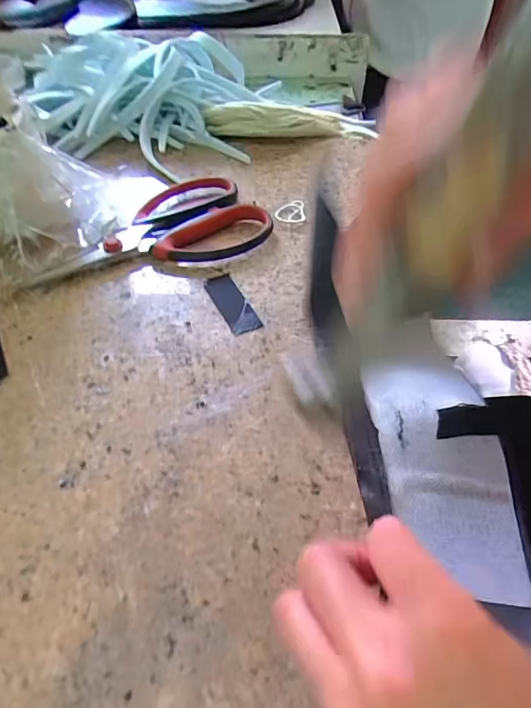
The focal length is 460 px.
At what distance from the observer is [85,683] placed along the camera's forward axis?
6.95 inches

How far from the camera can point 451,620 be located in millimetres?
124

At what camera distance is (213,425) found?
0.248m

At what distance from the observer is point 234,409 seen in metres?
0.256

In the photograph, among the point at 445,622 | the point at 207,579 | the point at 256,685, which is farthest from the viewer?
the point at 207,579

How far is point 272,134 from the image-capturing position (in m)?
0.445

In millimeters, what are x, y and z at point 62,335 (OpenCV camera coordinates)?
(-129, -12, 290)

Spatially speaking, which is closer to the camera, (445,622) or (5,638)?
(445,622)

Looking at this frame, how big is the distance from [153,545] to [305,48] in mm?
628

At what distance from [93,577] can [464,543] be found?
0.164 m

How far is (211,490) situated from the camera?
22.5cm

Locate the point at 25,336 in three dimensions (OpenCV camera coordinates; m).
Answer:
(-0.153, -0.011, 0.291)

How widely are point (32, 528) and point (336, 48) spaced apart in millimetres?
631

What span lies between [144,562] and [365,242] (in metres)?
0.168

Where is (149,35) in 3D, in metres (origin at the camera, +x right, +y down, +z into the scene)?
(-0.162, -0.446, 0.637)

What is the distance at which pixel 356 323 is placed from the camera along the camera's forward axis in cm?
14.0

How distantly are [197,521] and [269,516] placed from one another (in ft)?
0.113

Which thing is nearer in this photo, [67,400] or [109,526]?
[109,526]

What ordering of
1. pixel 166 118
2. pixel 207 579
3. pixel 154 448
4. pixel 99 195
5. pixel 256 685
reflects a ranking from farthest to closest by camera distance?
pixel 166 118, pixel 99 195, pixel 154 448, pixel 207 579, pixel 256 685

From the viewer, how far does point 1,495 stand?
223mm

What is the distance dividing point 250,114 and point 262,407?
30.4 cm

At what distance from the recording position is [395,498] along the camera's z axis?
213 mm

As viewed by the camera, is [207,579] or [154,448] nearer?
[207,579]
